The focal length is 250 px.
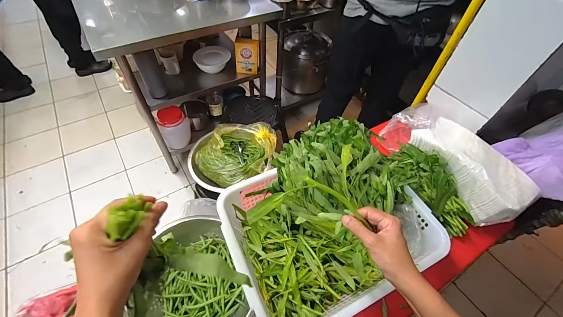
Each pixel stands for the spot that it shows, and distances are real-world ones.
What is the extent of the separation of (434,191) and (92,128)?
2086 mm

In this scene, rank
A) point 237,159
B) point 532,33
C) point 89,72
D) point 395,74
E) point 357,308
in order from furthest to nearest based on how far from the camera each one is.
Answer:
point 89,72
point 395,74
point 237,159
point 532,33
point 357,308

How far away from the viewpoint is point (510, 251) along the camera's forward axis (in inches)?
54.06

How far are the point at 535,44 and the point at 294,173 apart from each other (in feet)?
2.052

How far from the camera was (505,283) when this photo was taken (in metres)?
1.308

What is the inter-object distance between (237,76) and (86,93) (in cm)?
148.3

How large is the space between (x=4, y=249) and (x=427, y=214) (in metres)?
1.896

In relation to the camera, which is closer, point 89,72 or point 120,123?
point 120,123

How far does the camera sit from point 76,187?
1526 millimetres

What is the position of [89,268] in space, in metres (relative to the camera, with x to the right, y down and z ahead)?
(-0.184, 0.106, 0.244)

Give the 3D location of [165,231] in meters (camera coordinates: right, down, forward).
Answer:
(-0.324, 0.202, 0.711)

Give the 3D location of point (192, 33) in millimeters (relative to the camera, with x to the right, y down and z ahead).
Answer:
(-469, -653, 1336)

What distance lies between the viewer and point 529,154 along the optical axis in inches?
27.89

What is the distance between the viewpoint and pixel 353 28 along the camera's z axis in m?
1.049

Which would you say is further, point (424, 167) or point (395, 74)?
point (395, 74)

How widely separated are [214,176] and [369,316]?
0.693 m

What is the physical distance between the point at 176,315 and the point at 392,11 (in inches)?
47.01

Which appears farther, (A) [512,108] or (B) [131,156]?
(B) [131,156]

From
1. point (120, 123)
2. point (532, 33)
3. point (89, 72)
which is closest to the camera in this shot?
point (532, 33)

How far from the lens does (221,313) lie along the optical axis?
640mm

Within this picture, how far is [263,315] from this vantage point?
1.471 feet

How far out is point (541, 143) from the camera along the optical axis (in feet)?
2.414

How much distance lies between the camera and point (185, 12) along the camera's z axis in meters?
1.234
